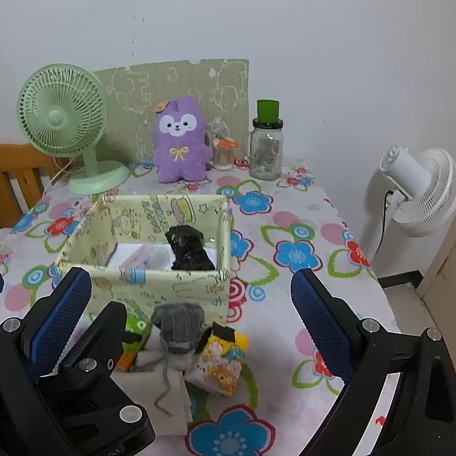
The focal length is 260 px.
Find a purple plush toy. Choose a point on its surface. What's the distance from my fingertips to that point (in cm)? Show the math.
Where the fingertips would meet: at (192, 269), depth ~ 12.9 cm
Purple plush toy: at (182, 154), depth ~ 59.0 cm
Ahead = object depth - fingertip depth = 59.0 - 12.9 = 46.1 cm
Right of the fingertips ~ -2.0 cm
Down from the fingertips ~ -13.8 cm
Straight-line distance = sqrt(ahead**2 + right**2 + down**2) = sqrt(46.1**2 + (-2.0)**2 + (-13.8)**2) = 48.2 cm
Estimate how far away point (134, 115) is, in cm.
68.4
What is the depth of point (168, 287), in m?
0.25
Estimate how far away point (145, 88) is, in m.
0.64
